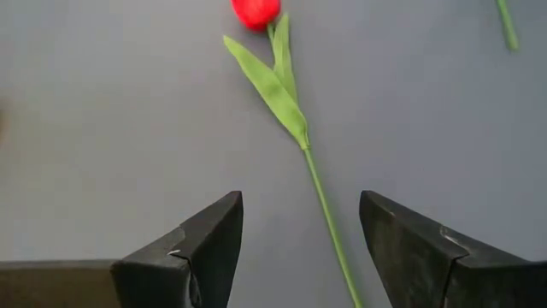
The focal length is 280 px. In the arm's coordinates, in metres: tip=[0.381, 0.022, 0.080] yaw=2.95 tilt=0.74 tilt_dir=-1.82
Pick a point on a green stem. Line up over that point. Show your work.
Green stem: pixel (326, 206)
Where the gripper would land: (286, 230)
Error right in the picture ≈ 0.027 m
Error up in the picture ≈ 0.015 m
Picture right, in the arm's axes = (cos(yaw), sin(yaw)) = (cos(2.95), sin(2.95)) = (-0.982, 0.190)
Picture up, in the arm's axes = (-sin(yaw), cos(yaw)) = (-0.190, -0.982)
Move = error right · picture right + error up · picture up = 0.027 · (-0.982, 0.190) + 0.015 · (-0.190, -0.982) = (-0.029, -0.010) m
Goal = tip + move = (0.381, 0.022) + (-0.029, -0.010) = (0.352, 0.012) m
Length of the move = √((-0.029)² + (-0.010)²) = 0.031 m
Lined up before moving (within 0.02 m)? 0.031 ≥ 0.02, so no
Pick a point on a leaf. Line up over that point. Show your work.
Leaf: pixel (259, 73)
Where the gripper would land: (286, 230)
Error right in the picture ≈ -0.020 m
Error up in the picture ≈ 0.107 m
Picture right, in the arm's axes = (cos(yaw), sin(yaw)) = (cos(2.95), sin(2.95)) = (-0.982, 0.190)
Picture up, in the arm's axes = (-sin(yaw), cos(yaw)) = (-0.190, -0.982)
Move = error right · picture right + error up · picture up = -0.020 · (-0.982, 0.190) + 0.107 · (-0.190, -0.982) = (-0.001, -0.109) m
Goal = tip + move = (0.381, 0.022) + (-0.001, -0.109) = (0.380, -0.087) m
Length of the move = √((-0.001)² + (-0.109)²) = 0.109 m
Lined up before moving (within 0.02 m)? 0.109 ≥ 0.02, so no
